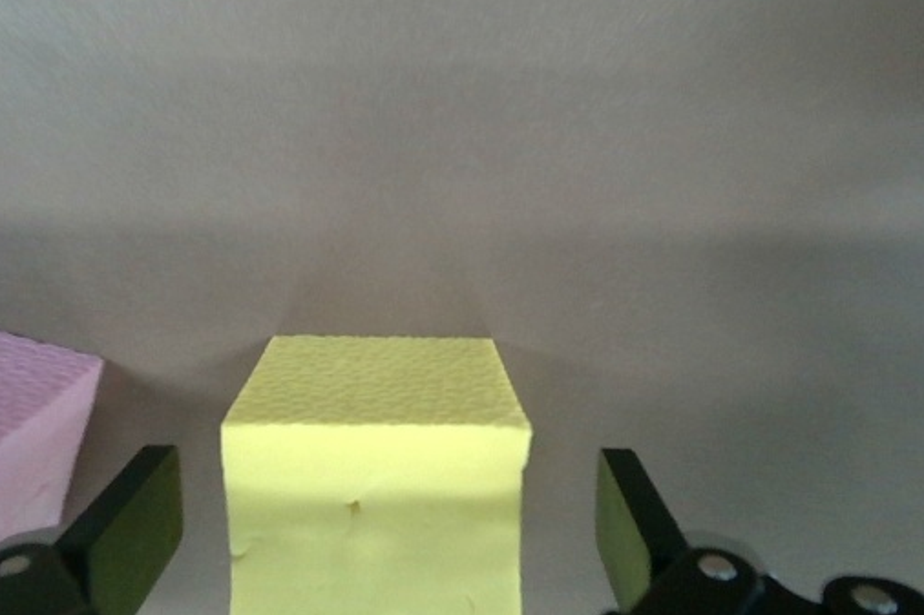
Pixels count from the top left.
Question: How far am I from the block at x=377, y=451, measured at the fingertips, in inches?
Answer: About 1.4 in.

